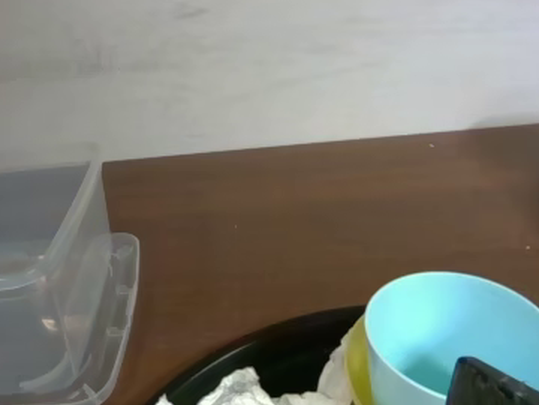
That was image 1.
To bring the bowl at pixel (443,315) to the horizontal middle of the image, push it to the left.
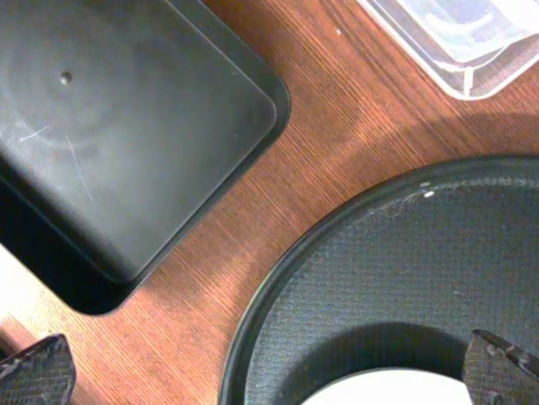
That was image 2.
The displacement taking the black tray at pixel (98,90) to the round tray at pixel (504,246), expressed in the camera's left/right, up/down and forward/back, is 0.269 m right, 0.104 m down and 0.006 m back.
